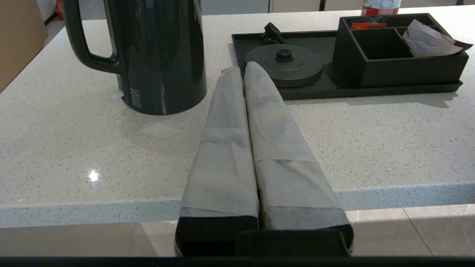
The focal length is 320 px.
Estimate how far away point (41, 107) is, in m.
0.51
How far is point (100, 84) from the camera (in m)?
0.56
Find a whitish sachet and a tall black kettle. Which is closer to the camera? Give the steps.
Whitish sachet: pixel (426, 41), depth ≈ 50.4 cm
Tall black kettle: pixel (154, 27), depth ≈ 41.8 cm
Depths: 41.8 < 50.4
Closer to the camera: tall black kettle
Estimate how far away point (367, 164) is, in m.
0.40
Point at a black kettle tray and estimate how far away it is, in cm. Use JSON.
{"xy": [389, 87], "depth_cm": 51.6}
